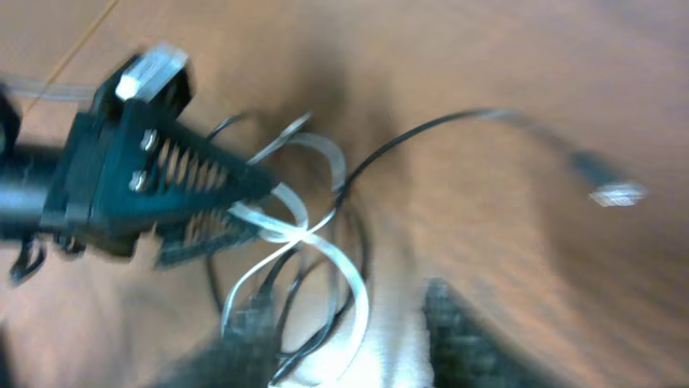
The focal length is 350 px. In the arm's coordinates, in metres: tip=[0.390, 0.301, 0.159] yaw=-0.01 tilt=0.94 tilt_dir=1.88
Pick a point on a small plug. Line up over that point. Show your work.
Small plug: pixel (618, 192)
Spot straight below the gripper: (439, 345)
Error right in the picture ≈ 0.122 m
Error up in the picture ≈ 0.086 m
Picture right, in the arm's axes = (cos(yaw), sin(yaw)) = (cos(-0.01), sin(-0.01)) = (1.000, -0.010)
Picture up, in the arm's axes = (-sin(yaw), cos(yaw)) = (0.010, 1.000)
Move = error right × picture right + error up × picture up = 0.122 × (1.000, -0.010) + 0.086 × (0.010, 1.000) = (0.123, 0.085) m
Target = tip + move = (0.390, 0.301) + (0.123, 0.085) = (0.513, 0.386) m
Length of the move = √(0.123² + 0.085²) = 0.150 m
Lined up before moving (within 0.02 m)? 0.150 ≥ 0.02, so no
